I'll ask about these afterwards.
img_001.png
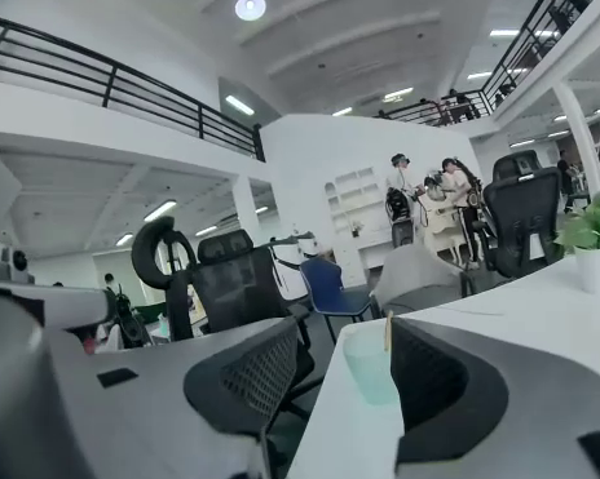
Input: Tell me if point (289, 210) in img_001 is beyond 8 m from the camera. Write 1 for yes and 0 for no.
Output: 0
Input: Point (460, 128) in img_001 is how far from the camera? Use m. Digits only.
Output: 3.21
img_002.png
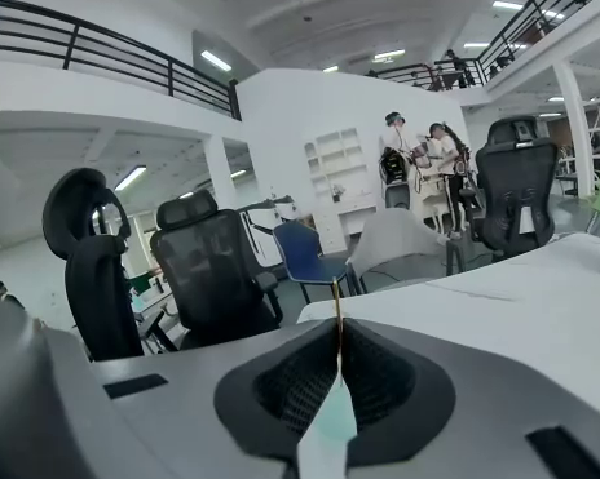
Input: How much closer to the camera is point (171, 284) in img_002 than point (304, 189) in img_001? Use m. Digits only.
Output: 2.99
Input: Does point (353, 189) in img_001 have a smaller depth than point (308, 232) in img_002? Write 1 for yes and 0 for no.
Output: 0
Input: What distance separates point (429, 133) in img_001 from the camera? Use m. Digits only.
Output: 3.32
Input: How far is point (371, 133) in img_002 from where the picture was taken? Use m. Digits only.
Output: 3.29
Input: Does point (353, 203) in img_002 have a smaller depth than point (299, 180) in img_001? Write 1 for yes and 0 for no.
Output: 1
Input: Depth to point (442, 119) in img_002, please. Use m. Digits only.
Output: 2.90
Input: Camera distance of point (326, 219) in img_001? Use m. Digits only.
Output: 4.02
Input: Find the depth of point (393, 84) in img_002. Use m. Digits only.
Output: 3.03
